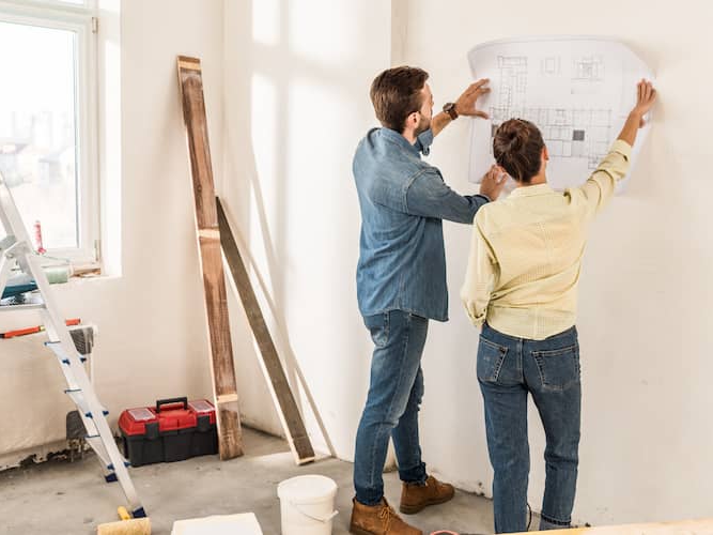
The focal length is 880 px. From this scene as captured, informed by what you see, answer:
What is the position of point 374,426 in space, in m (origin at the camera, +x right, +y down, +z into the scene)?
(0.06, 0.55, 3.02)

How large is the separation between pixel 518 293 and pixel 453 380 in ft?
3.48

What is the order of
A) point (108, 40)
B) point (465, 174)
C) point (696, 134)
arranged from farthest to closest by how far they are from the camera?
point (108, 40), point (465, 174), point (696, 134)

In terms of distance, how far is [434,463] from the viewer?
140 inches

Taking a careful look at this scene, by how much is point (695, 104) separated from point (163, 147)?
8.15 feet

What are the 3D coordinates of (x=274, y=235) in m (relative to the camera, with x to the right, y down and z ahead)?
(-0.37, -0.15, 4.10)

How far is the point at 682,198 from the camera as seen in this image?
2.67m

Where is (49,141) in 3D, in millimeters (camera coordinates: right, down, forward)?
(-1348, -556, 4036)

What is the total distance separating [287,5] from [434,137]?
1.13 m

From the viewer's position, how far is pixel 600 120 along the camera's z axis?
282cm

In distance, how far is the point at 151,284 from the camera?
420cm

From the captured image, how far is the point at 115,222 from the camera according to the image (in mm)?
4104

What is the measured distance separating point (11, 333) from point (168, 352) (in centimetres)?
84

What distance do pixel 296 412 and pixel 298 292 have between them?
21.1 inches

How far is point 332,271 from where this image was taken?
3.82m

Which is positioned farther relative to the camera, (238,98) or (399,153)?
(238,98)

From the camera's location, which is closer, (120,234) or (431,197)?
(431,197)

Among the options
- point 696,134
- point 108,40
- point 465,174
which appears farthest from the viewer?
point 108,40

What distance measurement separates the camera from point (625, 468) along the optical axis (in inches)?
115

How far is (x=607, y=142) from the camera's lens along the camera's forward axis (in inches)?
111

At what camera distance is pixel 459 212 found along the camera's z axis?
2.72 metres

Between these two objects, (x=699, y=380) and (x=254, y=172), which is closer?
(x=699, y=380)

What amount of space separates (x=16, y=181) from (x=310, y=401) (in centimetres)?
159
